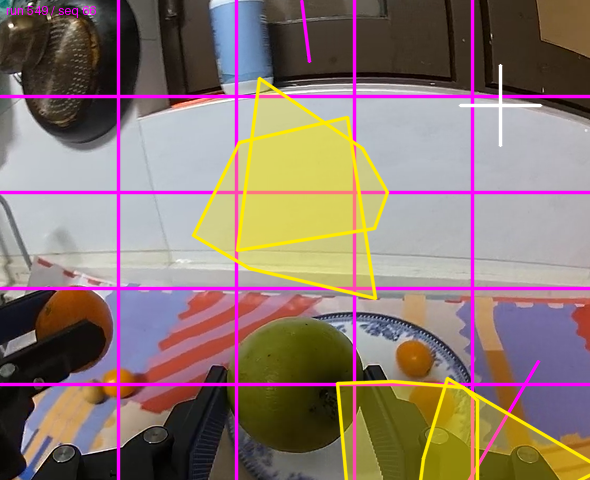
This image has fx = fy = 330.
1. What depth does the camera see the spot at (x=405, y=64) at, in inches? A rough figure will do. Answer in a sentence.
It's about 13 inches away.
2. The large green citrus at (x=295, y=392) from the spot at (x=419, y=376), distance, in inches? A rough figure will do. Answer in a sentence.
That's roughly 9 inches.
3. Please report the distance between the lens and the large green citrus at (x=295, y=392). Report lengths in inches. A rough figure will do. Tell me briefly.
Maybe 4 inches.
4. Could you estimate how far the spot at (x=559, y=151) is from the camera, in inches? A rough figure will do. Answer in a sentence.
That's 10 inches.
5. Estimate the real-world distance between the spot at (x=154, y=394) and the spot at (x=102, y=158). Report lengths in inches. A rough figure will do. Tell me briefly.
Looks like 12 inches.
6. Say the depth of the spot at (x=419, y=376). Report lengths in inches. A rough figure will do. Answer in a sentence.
The depth is 10 inches.
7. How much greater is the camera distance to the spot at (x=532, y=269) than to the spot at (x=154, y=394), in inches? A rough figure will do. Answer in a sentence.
Depth difference is 2 inches.
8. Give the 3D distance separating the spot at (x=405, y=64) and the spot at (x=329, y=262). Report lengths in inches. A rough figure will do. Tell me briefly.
About 10 inches, straight-line.
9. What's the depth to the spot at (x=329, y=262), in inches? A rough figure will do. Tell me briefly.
Depth: 15 inches.
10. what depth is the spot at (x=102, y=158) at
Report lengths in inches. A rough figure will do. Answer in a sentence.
It's roughly 15 inches from the lens.
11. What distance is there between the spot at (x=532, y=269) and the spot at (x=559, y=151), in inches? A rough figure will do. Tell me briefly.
Estimated: 6 inches.
